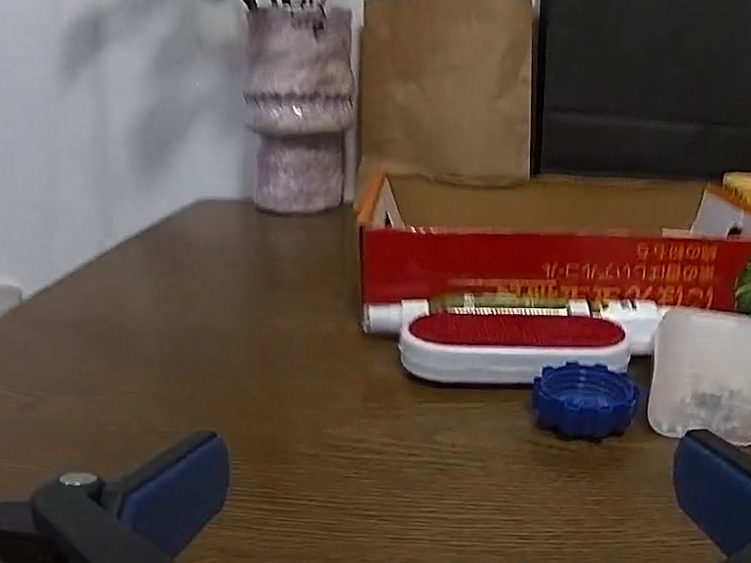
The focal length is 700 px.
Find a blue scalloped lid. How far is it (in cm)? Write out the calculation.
Position in the image: (584, 399)
Endpoints: (531, 396), (637, 407)
Span in pixels = sqrt((637 - 531)^2 + (407 - 396)^2) = 107 px
Real span: about 5.3 cm
Depth = focal length * real span / span in pixels = 700 * 5.3 / 107 = 34.7 cm
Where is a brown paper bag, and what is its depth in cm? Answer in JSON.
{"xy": [449, 81], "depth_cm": 79.5}
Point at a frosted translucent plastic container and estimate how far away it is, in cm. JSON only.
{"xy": [713, 376], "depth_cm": 32.8}
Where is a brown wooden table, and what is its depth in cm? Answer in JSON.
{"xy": [83, 352], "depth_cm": 40.3}
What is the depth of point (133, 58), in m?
0.86
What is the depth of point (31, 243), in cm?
93.9
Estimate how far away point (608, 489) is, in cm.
29.3
